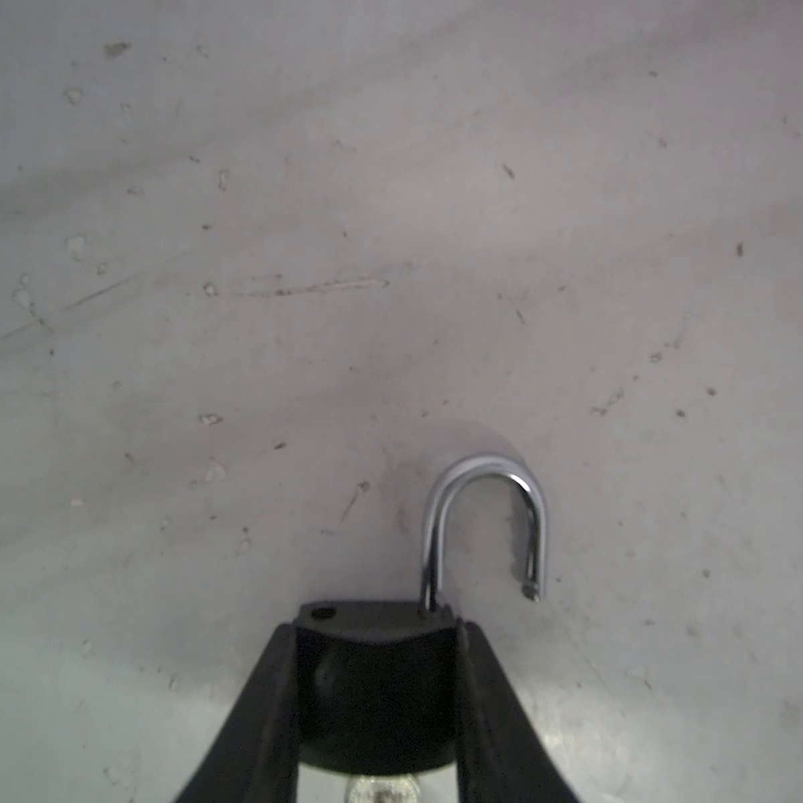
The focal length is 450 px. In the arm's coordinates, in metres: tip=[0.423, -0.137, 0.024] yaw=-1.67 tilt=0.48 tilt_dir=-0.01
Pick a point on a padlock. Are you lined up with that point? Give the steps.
Padlock: at (375, 681)
Going straight down, the gripper lands at: (376, 656)
Error right in the picture ≈ 0.000 m
Error up in the picture ≈ 0.000 m
Picture right, in the arm's axes = (cos(yaw), sin(yaw)) = (cos(-1.67), sin(-1.67)) = (-0.099, -0.995)
Picture up, in the arm's axes = (-sin(yaw), cos(yaw)) = (0.995, -0.099)
Move = error right × picture right + error up × picture up = 0.000 × (-0.099, -0.995) + 0.000 × (0.995, -0.099) = (0.000, 0.000) m
Goal = tip + move = (0.423, -0.137) + (0.000, 0.000) = (0.423, -0.137) m
Distance to move = √(0.000² + 0.000²) = 0.000 m
Lined up (within 0.02 m)? 0.000 < 0.02, so yes
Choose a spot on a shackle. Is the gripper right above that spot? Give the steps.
Shackle: at (433, 543)
Going straight down, the gripper lands at: (376, 656)
Error right in the picture ≈ 0.012 m
Error up in the picture ≈ 0.020 m
Picture right, in the arm's axes = (cos(yaw), sin(yaw)) = (cos(-1.67), sin(-1.67)) = (-0.099, -0.995)
Picture up, in the arm's axes = (-sin(yaw), cos(yaw)) = (0.995, -0.099)
Move = error right × picture right + error up × picture up = 0.012 × (-0.099, -0.995) + 0.020 × (0.995, -0.099) = (0.019, -0.014) m
Goal = tip + move = (0.423, -0.137) + (0.019, -0.014) = (0.442, -0.151) m
Distance to move = √(0.019² + (-0.014)²) = 0.024 m
Lined up (within 0.02 m)? 0.024 ≥ 0.02, so no
